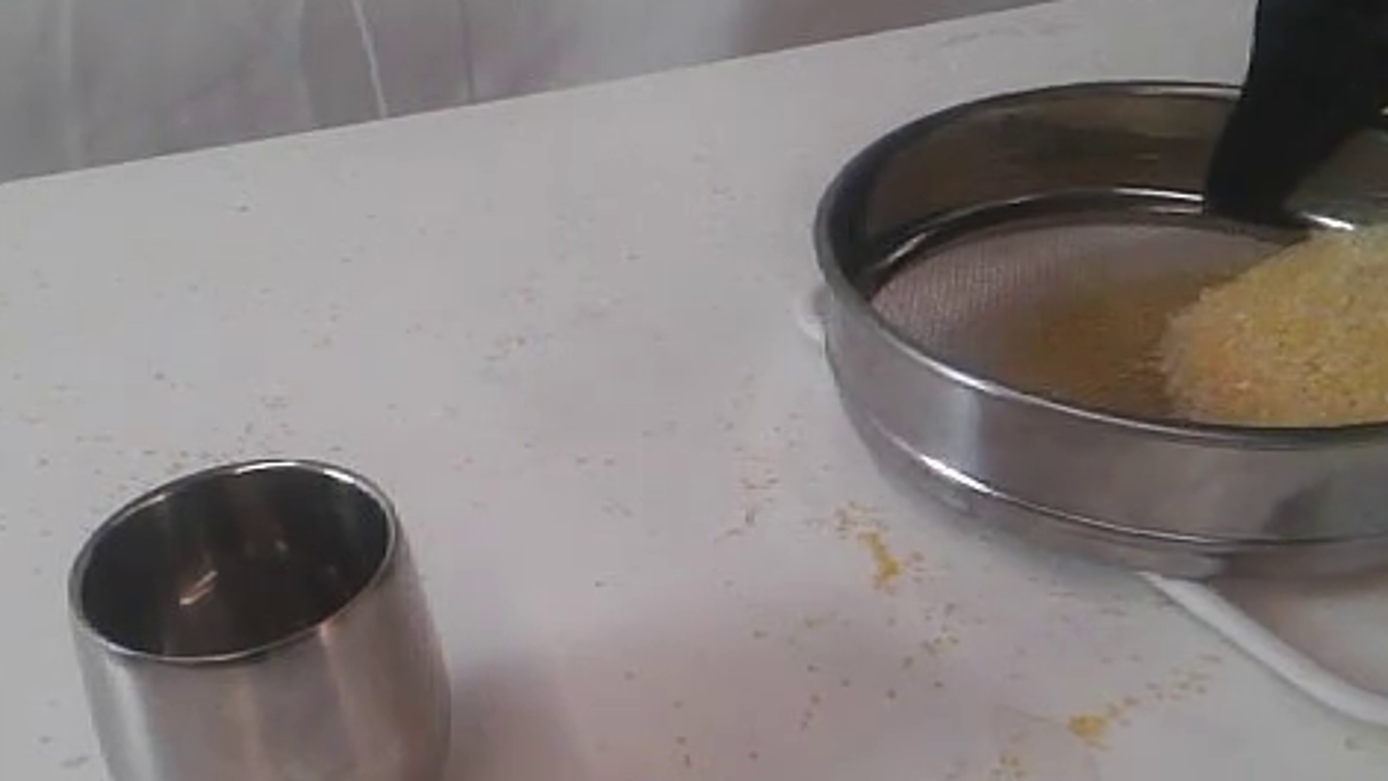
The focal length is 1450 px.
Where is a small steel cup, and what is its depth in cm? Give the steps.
Pixel: (263, 670)
Edge pixels: (95, 728), (433, 627)
Apparent span = sqrt((433 - 95)^2 + (728 - 627)^2) = 353 px
Real span: about 6.9 cm
Distance = focal length * real span / apparent span = 1450 * 6.9 / 353 = 28.3 cm
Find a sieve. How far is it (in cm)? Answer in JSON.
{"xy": [1065, 446], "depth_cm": 34.8}
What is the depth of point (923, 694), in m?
0.348
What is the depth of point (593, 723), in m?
0.347
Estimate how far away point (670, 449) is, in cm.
44.2
